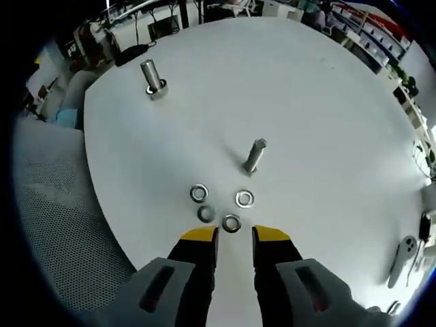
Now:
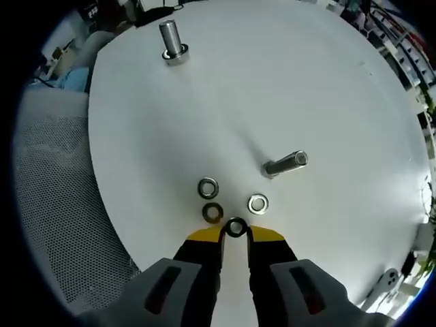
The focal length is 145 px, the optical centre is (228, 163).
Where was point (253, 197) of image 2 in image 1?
[238, 193]
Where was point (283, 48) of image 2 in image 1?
[245, 66]
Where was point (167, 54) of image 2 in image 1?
[149, 89]
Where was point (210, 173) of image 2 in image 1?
[198, 180]
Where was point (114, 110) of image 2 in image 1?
[110, 141]
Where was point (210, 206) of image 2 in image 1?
[203, 208]
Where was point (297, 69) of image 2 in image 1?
[259, 81]
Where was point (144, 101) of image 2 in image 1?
[135, 131]
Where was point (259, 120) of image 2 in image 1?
[232, 130]
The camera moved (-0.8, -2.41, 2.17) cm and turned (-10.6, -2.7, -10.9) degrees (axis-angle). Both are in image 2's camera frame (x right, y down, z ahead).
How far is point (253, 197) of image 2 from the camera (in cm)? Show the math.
In image 1: (238, 193)
Lens distortion: small
Corrected for the turn = (238, 193) rotated by (10.6, 2.7, 10.9) degrees = (241, 168)
Parallax in y = 168 - 197 = -29 px
Pixels from centre = 168 - 163 = 5 px
Depth = (focal length × move down - pixels from centre × move ahead) / parallax = (145 × (-2.41) - 5 × 2.17) / (-29) = (-349.45 - 10.85) / (-29) = -360.3 / (-29) = 12.4 cm
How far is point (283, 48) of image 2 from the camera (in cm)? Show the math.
In image 1: (245, 66)
Lens distortion: too large to triangulate
Estimated depth ≈ 15.8 cm
